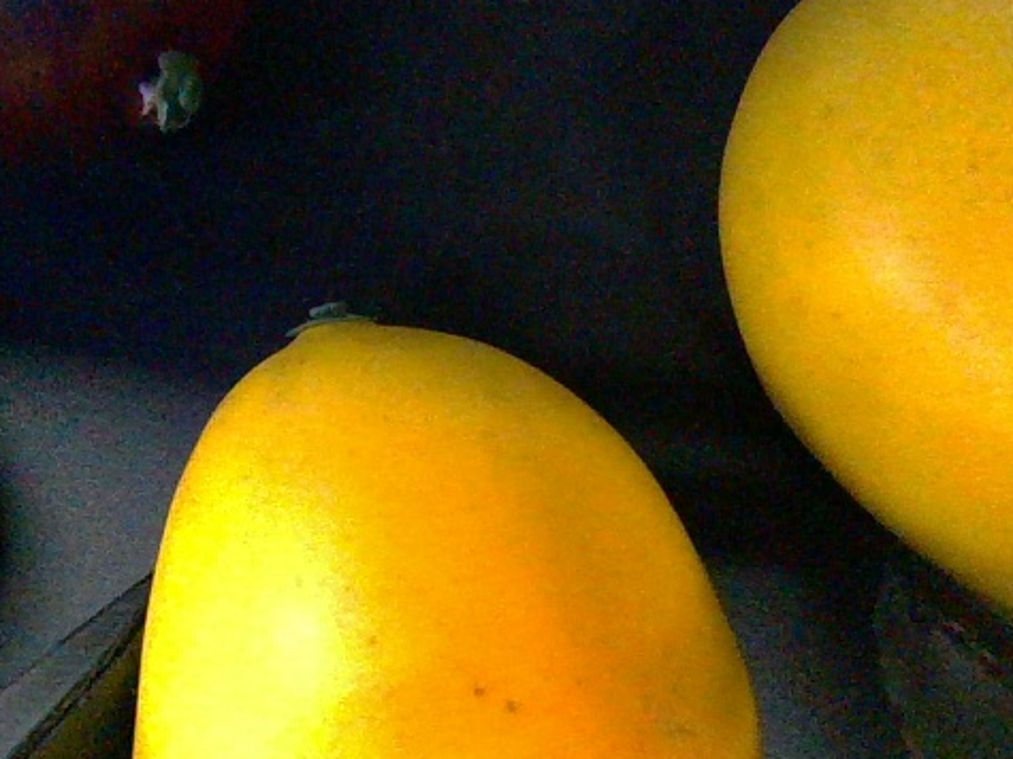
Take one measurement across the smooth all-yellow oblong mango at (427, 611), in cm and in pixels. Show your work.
Actual size ≈ 5.4 cm
Edge pixels: (150, 611), (719, 611)
Size in pixels = 719 - 150 = 569 px
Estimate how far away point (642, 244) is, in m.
0.128
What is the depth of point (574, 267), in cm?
12.8
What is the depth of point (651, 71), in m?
0.133
